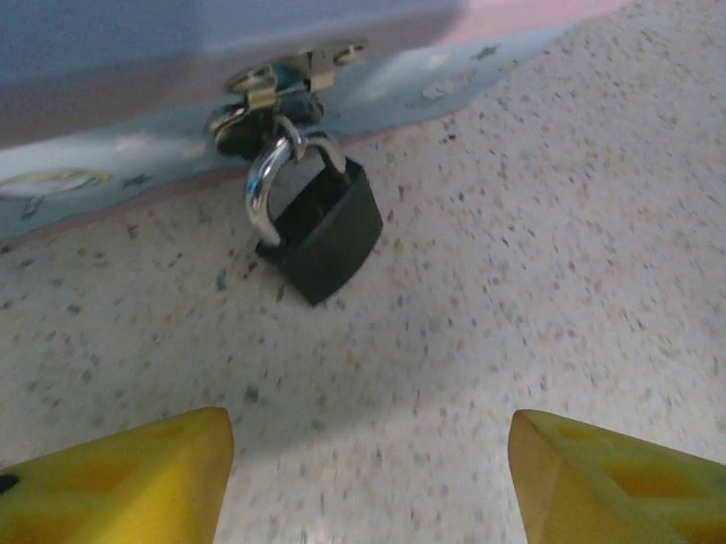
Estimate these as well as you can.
Prompt: Need the closer of pixel (x=89, y=307) and the pale blue cartoon tin at (x=136, y=67) to the camera.
(A) the pale blue cartoon tin at (x=136, y=67) (B) pixel (x=89, y=307)
Response: A

Prompt: What's the camera's distance to the dark-grey padlock at (x=329, y=227)?
(A) 10 cm (B) 6 cm (C) 19 cm (D) 3 cm
Response: A

Prompt: Is it pixel (x=41, y=447) or pixel (x=483, y=509) that's farther from the camera?
(A) pixel (x=483, y=509) (B) pixel (x=41, y=447)
Response: A

Prompt: Depth comparison between pixel (x=338, y=219) and pixel (x=568, y=477): which is farther?
(A) pixel (x=338, y=219) (B) pixel (x=568, y=477)
Response: A

